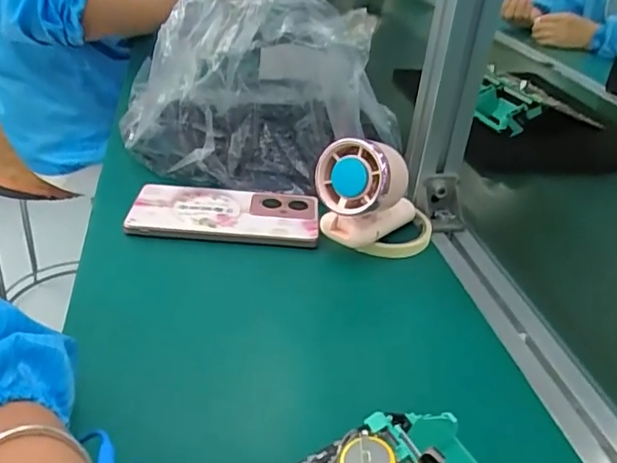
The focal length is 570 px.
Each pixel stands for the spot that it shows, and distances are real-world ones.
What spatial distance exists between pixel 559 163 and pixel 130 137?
19.48 inches

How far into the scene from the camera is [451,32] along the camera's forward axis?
1.631 feet

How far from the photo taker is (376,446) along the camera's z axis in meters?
0.260

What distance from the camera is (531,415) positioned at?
0.373 m

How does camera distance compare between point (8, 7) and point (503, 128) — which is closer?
point (503, 128)

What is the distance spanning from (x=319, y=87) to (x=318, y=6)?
101 millimetres

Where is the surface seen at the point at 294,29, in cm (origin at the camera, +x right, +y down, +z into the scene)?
(-1.2, -17.1, 48.4)

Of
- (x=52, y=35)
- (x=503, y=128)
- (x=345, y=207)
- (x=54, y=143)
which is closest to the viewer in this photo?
(x=345, y=207)

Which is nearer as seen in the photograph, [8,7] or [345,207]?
[345,207]

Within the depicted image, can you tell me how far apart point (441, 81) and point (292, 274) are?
0.721 ft

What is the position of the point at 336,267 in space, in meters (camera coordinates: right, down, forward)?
(0.024, 0.030, 0.482)

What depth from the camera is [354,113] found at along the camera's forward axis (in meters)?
0.639

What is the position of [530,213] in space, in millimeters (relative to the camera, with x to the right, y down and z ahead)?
(281, -23, 741)

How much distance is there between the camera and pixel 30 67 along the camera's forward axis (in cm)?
94.3

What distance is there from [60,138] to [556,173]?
0.806 meters

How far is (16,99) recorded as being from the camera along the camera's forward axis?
3.238 ft

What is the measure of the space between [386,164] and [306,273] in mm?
113

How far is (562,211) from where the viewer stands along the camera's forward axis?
733mm

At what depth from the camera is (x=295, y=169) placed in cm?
54.6

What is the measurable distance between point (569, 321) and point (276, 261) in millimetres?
555

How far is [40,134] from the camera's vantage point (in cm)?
100.2

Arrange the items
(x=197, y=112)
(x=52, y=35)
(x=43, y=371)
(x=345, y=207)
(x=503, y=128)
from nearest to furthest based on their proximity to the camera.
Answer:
(x=43, y=371) → (x=345, y=207) → (x=197, y=112) → (x=503, y=128) → (x=52, y=35)

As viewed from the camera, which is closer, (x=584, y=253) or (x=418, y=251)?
(x=418, y=251)
